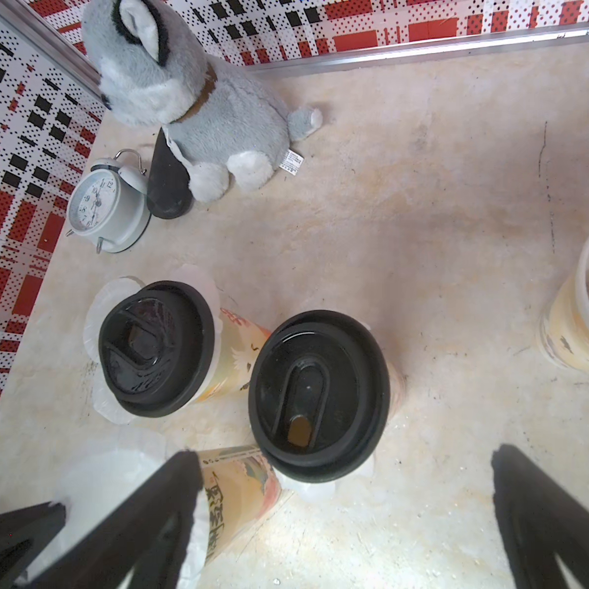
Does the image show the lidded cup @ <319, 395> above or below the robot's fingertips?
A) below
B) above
B)

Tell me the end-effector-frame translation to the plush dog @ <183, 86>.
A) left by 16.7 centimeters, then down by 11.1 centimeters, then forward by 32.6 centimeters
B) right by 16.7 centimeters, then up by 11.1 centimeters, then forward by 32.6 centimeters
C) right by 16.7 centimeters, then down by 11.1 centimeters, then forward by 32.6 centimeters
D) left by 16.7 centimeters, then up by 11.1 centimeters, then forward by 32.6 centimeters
D)

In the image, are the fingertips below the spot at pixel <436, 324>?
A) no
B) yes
B)

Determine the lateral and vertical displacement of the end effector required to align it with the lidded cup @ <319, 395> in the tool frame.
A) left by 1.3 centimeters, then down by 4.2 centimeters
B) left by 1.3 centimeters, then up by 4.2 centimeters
A)

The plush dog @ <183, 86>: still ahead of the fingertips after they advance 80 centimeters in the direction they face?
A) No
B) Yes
A)

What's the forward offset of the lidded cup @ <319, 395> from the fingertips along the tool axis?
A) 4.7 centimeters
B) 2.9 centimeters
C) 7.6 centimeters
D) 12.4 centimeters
C)

